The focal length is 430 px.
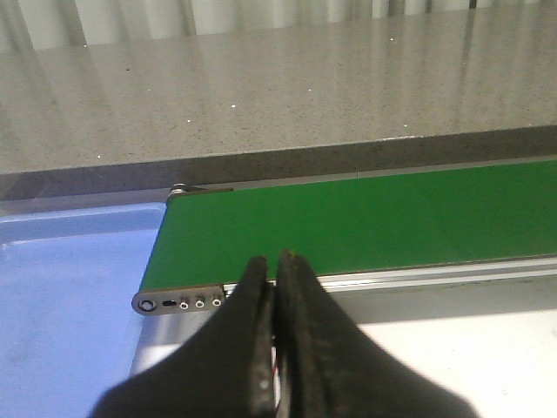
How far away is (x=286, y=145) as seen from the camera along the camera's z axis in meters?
0.531

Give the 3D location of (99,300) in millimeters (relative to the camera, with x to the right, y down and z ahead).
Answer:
(-196, 120, 469)

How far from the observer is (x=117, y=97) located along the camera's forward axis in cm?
74.3

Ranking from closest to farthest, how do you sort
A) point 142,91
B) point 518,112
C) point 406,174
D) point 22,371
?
point 22,371, point 406,174, point 518,112, point 142,91

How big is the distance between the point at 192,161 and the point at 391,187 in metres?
0.241

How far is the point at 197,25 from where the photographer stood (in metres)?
1.084

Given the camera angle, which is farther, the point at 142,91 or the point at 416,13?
the point at 416,13

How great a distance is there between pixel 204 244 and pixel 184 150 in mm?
165

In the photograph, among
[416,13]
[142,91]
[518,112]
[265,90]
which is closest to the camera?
[518,112]

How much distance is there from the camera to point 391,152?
53.0cm

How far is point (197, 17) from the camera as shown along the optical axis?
1075 millimetres

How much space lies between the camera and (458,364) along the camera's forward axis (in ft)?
1.216

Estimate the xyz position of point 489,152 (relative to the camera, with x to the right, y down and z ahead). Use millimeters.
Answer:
(260, -46, 532)

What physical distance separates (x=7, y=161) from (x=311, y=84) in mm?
453

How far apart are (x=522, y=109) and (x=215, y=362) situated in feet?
1.948

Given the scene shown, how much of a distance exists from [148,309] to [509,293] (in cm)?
34.8

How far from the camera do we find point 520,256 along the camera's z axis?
0.372 m

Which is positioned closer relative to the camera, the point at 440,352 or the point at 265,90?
the point at 440,352

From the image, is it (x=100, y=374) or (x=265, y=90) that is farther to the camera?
(x=265, y=90)

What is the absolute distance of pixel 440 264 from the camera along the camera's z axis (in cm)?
37.3

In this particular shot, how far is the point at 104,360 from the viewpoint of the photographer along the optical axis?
1.321 ft

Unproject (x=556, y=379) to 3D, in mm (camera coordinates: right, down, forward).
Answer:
(227, 155, 351)
